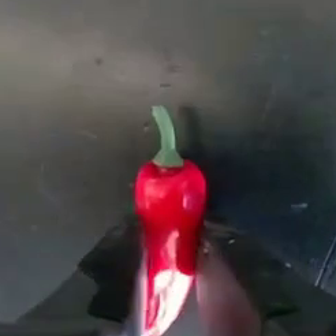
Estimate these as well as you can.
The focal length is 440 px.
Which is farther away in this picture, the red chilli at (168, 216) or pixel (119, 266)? the red chilli at (168, 216)
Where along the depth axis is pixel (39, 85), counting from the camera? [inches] 4.2 inches
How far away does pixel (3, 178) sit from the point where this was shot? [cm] 11.6 centimetres
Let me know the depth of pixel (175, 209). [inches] 3.8 inches
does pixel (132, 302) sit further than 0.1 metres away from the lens no
